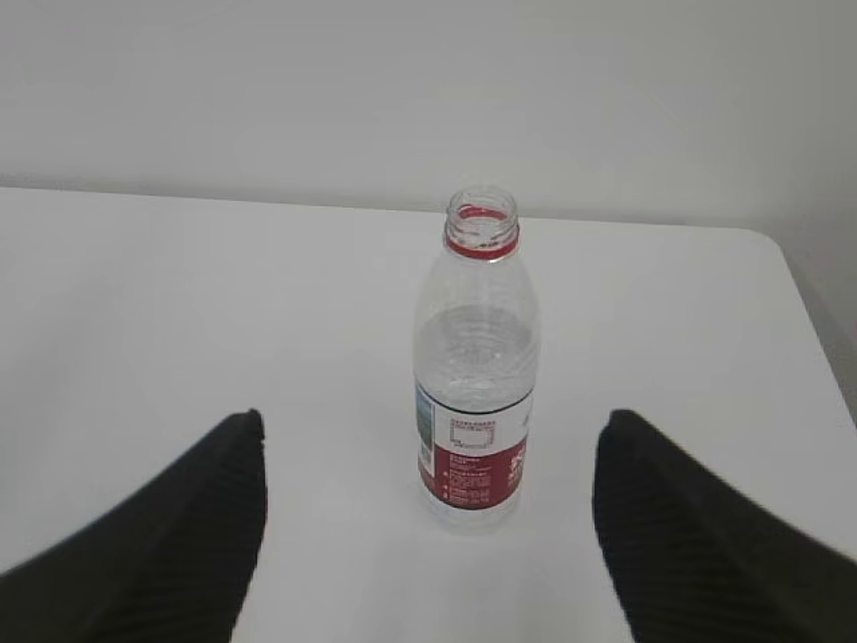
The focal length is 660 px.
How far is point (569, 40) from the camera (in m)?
0.521
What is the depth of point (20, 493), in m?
0.420
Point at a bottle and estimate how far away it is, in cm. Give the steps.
Location: (476, 370)
Edges: (413, 356), (538, 356)
Span in the image = 538 - 413 = 125 px
True span ≈ 6.0 cm
Depth = focal length · true span / span in the image = 660 · 6.0 / 125 = 31.7 cm
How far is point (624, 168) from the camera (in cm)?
59.4
